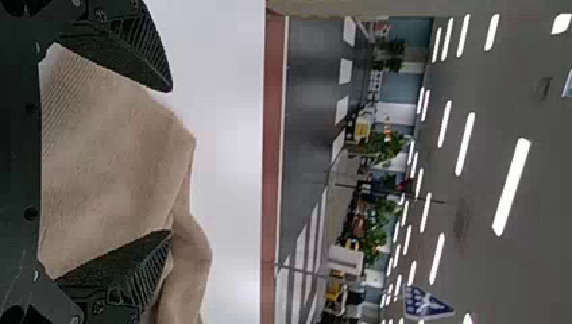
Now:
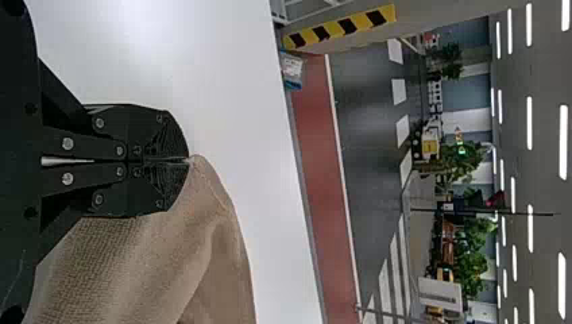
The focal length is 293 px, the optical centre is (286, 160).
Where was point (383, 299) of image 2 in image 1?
[298, 258]
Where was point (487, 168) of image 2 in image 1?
[404, 158]
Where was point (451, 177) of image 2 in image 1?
[374, 160]
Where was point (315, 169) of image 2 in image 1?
hidden
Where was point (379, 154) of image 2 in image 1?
[317, 128]
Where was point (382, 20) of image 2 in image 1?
out of view
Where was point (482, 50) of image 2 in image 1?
[421, 51]
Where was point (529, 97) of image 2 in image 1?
[449, 101]
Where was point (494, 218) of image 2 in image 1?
[400, 201]
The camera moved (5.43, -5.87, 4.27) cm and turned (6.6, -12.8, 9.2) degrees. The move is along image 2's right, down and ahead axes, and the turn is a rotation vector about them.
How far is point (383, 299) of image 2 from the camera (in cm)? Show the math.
In image 1: (298, 258)
Lens distortion: small
Without the rotation = (298, 258) rotated by (-6.6, 12.8, -9.2) degrees = (387, 293)
Parallax in y = 293 - 299 = -6 px, too small to triangulate
Depth: about 452.4 cm
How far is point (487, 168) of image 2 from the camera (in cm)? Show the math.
In image 1: (404, 158)
Lens distortion: small
Without the rotation = (404, 158) rotated by (-6.6, 12.8, -9.2) degrees = (490, 167)
Parallax in x = 490 - 487 = 3 px, too small to triangulate
Depth: about 1184.2 cm
